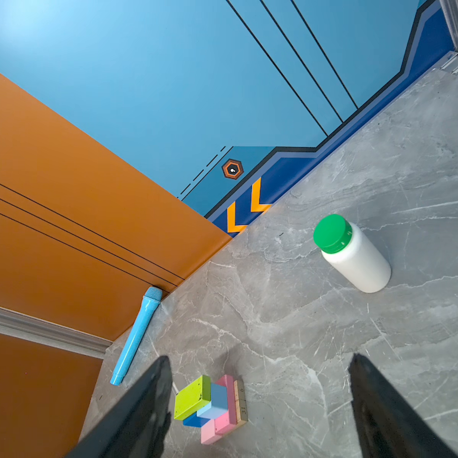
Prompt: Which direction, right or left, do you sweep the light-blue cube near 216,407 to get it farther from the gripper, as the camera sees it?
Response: Left

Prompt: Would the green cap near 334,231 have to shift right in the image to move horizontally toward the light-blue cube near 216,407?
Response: No

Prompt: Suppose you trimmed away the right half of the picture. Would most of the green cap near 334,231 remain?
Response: No

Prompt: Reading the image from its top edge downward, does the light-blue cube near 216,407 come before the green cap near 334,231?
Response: No

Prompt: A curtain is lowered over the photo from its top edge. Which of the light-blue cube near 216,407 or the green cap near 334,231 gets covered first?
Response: The green cap

